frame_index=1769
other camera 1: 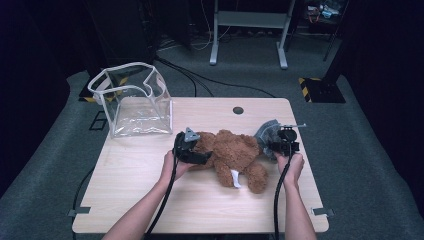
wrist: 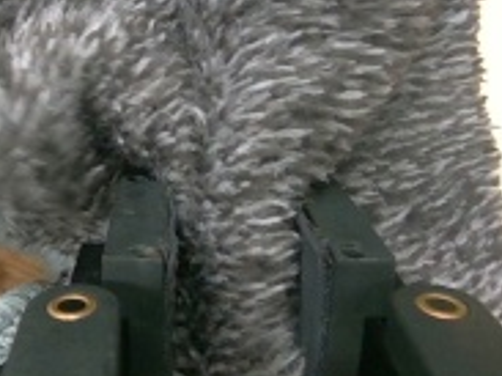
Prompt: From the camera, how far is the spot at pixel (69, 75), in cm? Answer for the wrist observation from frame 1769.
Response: 8.6 cm

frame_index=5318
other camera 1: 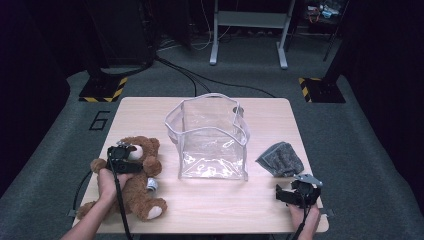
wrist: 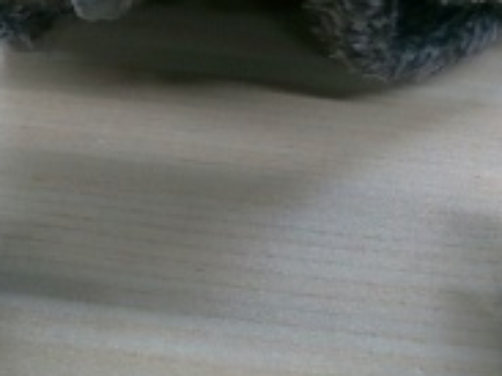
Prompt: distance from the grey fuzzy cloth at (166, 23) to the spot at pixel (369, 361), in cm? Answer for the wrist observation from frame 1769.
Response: 5.5 cm

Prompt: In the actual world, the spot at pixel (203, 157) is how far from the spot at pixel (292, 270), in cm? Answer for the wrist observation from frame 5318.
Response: 2.6 cm

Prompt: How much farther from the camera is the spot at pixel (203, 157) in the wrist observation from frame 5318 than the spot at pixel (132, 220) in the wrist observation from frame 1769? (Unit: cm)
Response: 3.3 cm

